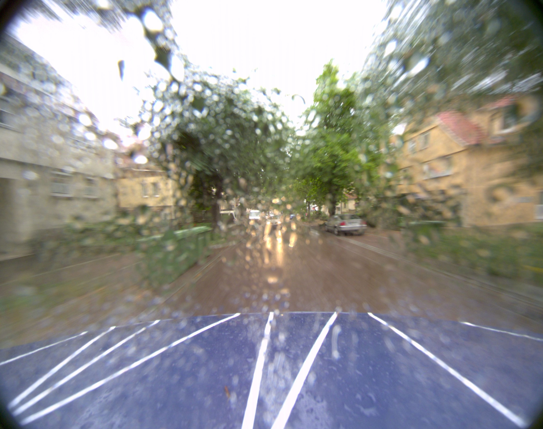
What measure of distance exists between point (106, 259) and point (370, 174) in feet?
47.2

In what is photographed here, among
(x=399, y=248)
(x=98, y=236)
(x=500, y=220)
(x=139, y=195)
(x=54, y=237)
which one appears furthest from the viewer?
(x=139, y=195)

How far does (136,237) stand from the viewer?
34.2 feet

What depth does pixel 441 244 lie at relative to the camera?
6473mm

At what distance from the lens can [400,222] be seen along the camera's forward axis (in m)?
13.0

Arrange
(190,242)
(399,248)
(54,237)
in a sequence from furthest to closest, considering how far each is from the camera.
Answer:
(54,237) → (399,248) → (190,242)

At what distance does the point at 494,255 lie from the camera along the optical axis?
164 inches

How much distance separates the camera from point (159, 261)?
3.92 metres

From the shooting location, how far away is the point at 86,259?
778cm

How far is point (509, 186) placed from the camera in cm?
428

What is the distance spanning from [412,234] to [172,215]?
1807cm

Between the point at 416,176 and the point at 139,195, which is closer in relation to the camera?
the point at 416,176

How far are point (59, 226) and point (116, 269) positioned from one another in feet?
20.8

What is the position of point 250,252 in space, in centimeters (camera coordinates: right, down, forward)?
(-98, 157, 836)

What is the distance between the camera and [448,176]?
13572 mm

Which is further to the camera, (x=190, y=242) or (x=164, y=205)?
(x=164, y=205)

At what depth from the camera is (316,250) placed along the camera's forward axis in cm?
848

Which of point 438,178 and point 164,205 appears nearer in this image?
point 438,178

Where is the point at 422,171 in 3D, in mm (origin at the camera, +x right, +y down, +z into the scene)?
(12577, -3820, 16028)

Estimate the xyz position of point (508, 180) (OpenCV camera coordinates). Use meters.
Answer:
(5.52, -0.84, 4.46)

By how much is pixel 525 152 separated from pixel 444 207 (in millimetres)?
10806

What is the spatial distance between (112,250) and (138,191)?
12.2 metres

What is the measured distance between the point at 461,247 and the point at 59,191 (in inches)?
659
